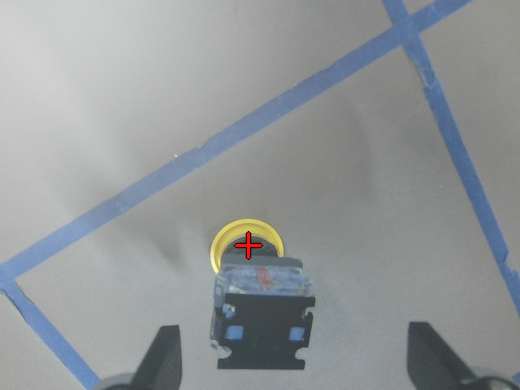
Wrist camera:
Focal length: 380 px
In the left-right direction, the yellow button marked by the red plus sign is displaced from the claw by 0.02 metres left.
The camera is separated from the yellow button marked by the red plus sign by 0.18 metres.
